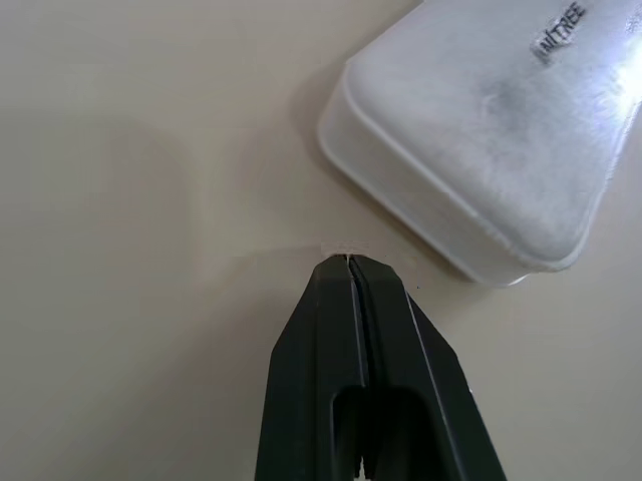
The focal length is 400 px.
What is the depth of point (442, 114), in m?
0.096
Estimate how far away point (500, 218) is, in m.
0.093
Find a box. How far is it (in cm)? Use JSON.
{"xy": [482, 129], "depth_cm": 9.7}
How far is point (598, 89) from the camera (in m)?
0.114
